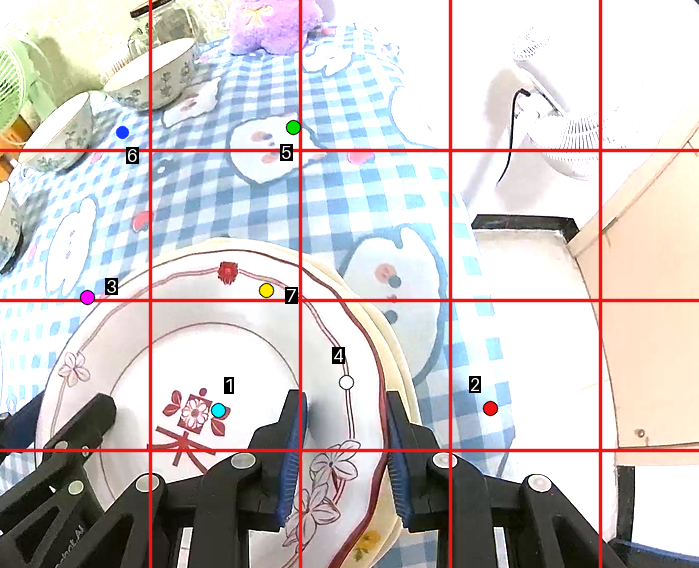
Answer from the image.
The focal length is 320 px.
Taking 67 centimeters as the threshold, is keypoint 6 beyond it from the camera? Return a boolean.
False
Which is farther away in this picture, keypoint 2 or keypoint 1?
keypoint 2
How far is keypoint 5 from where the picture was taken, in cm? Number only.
27.3
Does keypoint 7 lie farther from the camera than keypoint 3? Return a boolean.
False
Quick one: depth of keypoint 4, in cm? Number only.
11.5
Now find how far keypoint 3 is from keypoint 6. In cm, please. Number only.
23.8
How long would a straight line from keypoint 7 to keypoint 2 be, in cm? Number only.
14.6
